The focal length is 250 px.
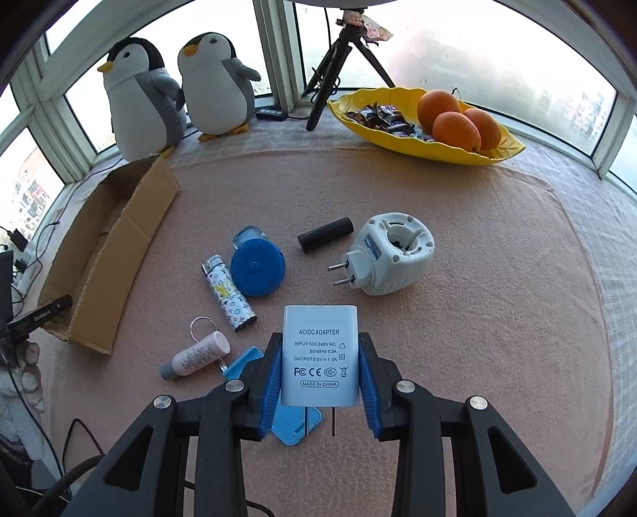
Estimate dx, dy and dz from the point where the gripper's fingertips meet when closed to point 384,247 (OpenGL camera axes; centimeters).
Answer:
(4.4, 5.6, -3.7)

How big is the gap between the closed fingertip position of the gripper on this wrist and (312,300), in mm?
80

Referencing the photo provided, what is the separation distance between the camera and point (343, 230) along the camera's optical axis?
22.6 centimetres

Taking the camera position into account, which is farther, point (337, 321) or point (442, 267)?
point (442, 267)

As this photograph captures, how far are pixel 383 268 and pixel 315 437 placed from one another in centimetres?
13.3

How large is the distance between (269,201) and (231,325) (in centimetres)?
14.7

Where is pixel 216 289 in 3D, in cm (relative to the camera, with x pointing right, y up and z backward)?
(-9.3, -1.2, -21.0)

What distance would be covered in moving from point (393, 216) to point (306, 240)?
81 millimetres

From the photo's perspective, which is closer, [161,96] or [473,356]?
[473,356]

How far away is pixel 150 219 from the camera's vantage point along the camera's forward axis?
0.25 metres

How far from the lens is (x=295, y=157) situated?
312mm

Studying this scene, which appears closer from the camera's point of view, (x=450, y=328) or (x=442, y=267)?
(x=450, y=328)

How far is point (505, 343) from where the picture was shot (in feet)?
0.55

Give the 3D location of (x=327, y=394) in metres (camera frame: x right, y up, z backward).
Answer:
(0.003, -0.050, -0.096)

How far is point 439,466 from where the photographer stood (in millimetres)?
42

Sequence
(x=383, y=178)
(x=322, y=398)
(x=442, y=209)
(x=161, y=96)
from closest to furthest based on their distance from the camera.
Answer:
(x=322, y=398) < (x=442, y=209) < (x=383, y=178) < (x=161, y=96)

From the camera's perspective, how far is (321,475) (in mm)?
137

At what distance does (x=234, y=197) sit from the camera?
282 millimetres

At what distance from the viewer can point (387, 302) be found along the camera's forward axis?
200mm

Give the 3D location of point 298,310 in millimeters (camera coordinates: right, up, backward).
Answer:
(-9, -15, -110)

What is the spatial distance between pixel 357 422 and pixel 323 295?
0.354 ft

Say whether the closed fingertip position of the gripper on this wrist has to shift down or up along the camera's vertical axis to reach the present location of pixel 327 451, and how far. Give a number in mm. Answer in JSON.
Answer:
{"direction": "down", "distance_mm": 92}

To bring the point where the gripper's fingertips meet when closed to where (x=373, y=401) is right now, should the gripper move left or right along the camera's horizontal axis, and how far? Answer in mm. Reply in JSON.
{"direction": "right", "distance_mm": 17}

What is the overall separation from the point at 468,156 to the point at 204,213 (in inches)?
13.13

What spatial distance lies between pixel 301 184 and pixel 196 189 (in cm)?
15.4

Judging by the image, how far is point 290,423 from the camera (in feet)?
0.51

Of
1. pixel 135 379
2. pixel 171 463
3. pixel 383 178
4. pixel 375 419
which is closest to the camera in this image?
pixel 171 463
